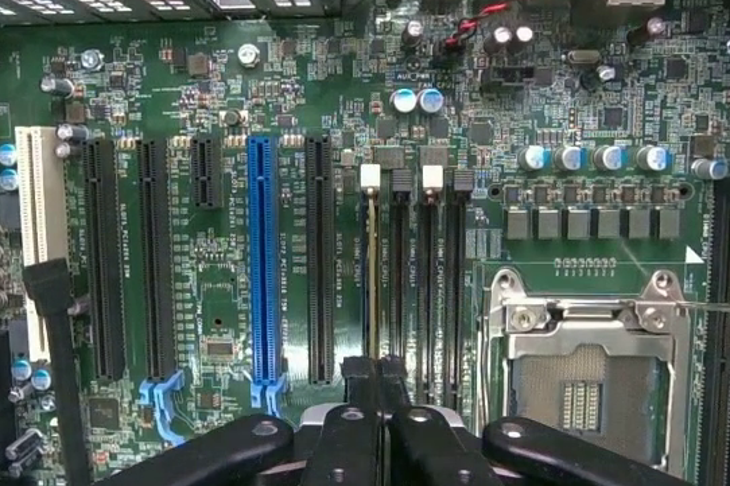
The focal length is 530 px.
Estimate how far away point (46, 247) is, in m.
0.19
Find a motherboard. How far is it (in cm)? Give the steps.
Location: (272, 199)
Endpoints: (4, 255), (713, 231)
Size in pixels = sqrt((713 - 4)^2 + (255 - 231)^2) = 709 px
Physical size ≈ 26.4 cm
Distance = focal length * physical size / size in pixels = 530 * 26.4 / 709 = 19.7 cm
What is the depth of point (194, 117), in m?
0.20
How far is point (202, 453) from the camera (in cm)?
8.7
